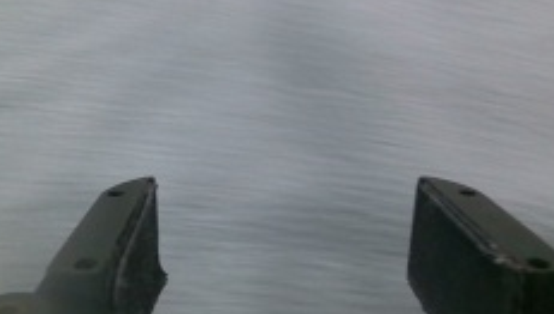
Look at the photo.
[request] Could you estimate how far the surface at (406, 190) is from the camera?
[1] 2.9 inches
[2] 5.9 inches
[reply] 2
[request] Could you estimate how far the surface at (514, 303) is from the camera?
[1] 0.7 inches
[2] 2.7 inches
[3] 0.3 inches
[4] 1.3 inches
[reply] 2
[request] Could you estimate how far the surface at (183, 252) is from the camera?
[1] 2.9 inches
[2] 1.5 inches
[3] 5.7 inches
[4] 0.8 inches
[reply] 3
[request] Could you estimate how far the surface at (221, 104) is from the camera?
[1] 6.9 inches
[2] 15.0 inches
[3] 3.2 inches
[4] 1.4 inches
[reply] 1
[request] Could you estimate how far the surface at (514, 157) is from the camera?
[1] 6.0 inches
[2] 3.5 inches
[3] 2.1 inches
[4] 10.1 inches
[reply] 1
[request] Could you estimate how far the surface at (274, 20) is from the camera?
[1] 1.4 inches
[2] 7.7 inches
[3] 2.5 inches
[4] 4.4 inches
[reply] 2
